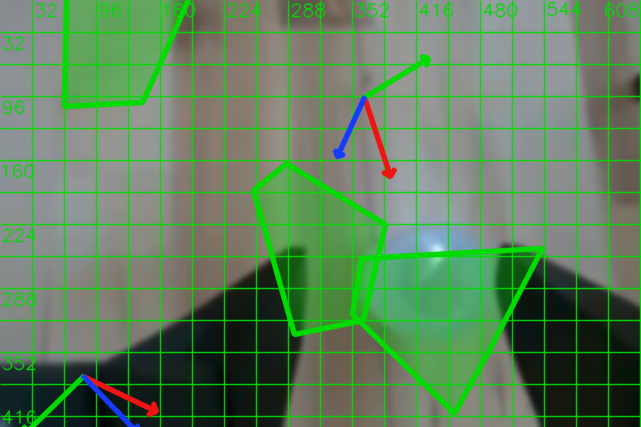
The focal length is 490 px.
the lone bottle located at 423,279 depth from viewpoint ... 13 cm
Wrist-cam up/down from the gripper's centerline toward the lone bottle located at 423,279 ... down
